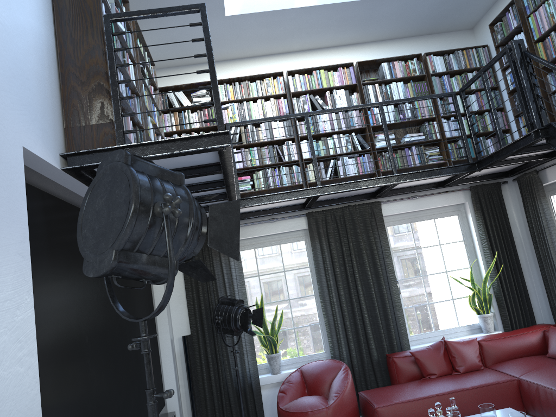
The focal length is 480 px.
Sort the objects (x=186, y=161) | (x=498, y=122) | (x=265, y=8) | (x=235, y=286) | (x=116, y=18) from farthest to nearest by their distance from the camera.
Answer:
(x=235, y=286), (x=265, y=8), (x=498, y=122), (x=186, y=161), (x=116, y=18)

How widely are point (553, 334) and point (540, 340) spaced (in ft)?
1.22

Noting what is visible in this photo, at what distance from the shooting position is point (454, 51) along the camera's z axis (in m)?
6.24

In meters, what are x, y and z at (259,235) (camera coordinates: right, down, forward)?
(-0.22, 0.57, 5.87)

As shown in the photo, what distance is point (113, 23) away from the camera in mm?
3361

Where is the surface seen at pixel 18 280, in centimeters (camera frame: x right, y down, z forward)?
(-106, 37, 196)

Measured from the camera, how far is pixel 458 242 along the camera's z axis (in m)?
6.12

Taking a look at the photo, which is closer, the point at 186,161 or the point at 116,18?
the point at 116,18

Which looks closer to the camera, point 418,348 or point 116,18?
point 116,18

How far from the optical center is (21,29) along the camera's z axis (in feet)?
7.89

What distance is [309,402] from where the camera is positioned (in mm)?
4714

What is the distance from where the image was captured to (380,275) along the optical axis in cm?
569

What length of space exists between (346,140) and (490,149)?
1.82 m

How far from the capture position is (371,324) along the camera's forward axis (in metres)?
5.63

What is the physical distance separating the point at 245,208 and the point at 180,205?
13.4ft

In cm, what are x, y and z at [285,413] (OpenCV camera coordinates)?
(8, 220, 473)

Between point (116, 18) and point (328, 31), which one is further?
point (328, 31)

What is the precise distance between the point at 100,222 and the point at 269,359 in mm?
4522

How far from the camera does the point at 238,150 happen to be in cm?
593

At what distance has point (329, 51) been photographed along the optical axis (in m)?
6.38

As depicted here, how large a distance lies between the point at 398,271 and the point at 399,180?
1.44 metres

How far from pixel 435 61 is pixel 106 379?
5206 mm

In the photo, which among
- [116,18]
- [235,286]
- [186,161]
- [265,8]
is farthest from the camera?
[235,286]
